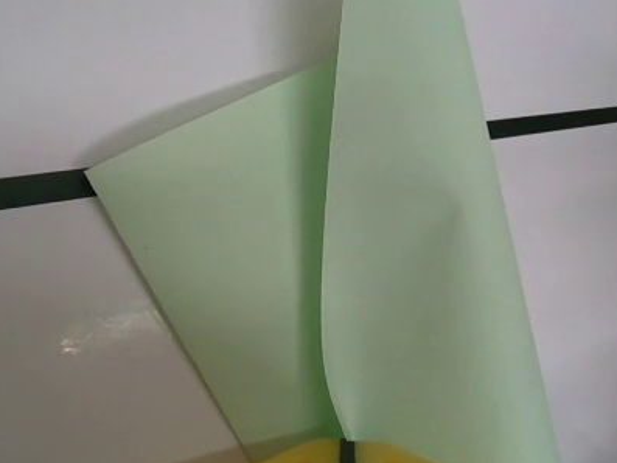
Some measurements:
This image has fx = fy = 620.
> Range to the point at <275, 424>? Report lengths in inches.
approximately 3.6 inches
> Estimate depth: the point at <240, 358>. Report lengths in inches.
approximately 3.5 inches
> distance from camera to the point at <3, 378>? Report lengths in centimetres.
approximately 7.6 centimetres
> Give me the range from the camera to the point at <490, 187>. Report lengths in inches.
approximately 4.1 inches
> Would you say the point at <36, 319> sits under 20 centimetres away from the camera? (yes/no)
yes
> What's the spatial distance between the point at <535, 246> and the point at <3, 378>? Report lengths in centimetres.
approximately 10.1 centimetres
